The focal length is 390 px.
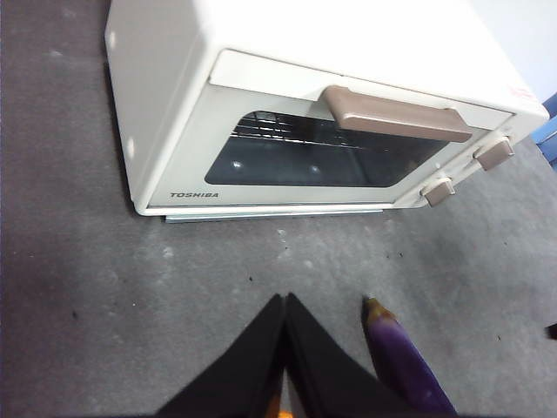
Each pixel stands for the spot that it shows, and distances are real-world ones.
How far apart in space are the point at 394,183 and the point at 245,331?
1.209 feet

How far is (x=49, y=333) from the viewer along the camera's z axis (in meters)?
0.271

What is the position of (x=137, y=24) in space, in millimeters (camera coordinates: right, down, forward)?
(-111, -139, 299)

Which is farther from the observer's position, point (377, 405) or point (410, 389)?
point (410, 389)

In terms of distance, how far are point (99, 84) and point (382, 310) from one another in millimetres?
370

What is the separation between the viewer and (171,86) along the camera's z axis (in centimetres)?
24.1

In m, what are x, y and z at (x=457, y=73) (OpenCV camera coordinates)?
(0.137, -0.108, 0.316)

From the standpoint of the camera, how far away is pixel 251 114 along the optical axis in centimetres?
25.9

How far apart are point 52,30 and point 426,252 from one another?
0.507 m

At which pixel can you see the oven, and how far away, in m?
[287, 114], 0.268 m

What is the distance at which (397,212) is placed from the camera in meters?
0.540

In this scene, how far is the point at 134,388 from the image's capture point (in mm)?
278

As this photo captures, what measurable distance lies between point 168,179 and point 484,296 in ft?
1.483

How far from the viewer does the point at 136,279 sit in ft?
1.046

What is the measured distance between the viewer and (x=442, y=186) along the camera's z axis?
1.500 feet

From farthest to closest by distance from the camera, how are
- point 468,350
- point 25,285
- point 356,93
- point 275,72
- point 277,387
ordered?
1. point 468,350
2. point 25,285
3. point 356,93
4. point 275,72
5. point 277,387

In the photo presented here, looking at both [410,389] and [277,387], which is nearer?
[277,387]

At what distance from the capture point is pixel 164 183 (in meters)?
0.295
